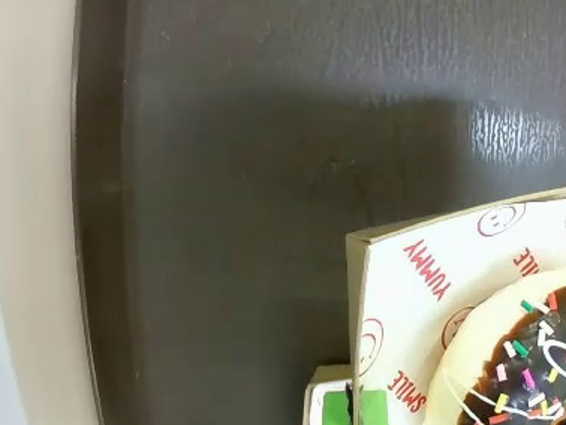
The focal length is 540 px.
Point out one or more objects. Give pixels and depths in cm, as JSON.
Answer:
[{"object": "shallow cardboard box", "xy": [467, 247], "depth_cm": 13.8}, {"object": "purple-brown donut", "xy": [551, 392], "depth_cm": 13.7}]

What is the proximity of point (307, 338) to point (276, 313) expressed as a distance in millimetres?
24

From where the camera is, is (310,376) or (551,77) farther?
(310,376)

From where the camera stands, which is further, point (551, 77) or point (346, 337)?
point (346, 337)

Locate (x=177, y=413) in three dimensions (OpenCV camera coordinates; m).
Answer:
(-0.068, 0.122, 0.315)

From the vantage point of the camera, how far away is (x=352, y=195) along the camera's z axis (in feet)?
0.903

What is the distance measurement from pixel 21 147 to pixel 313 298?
0.181m

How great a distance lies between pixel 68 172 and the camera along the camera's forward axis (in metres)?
0.276

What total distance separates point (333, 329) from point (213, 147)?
0.392ft

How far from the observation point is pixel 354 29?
0.253 metres

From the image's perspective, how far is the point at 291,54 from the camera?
257 mm

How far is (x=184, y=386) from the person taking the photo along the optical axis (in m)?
0.310

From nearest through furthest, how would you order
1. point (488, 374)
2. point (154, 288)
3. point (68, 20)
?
point (488, 374), point (68, 20), point (154, 288)

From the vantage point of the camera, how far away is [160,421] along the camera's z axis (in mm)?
318

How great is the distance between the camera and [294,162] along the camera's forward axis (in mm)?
272

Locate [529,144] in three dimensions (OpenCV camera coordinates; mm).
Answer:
(129, -38, 266)

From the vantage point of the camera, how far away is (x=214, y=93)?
0.263 meters

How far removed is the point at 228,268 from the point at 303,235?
0.144 ft
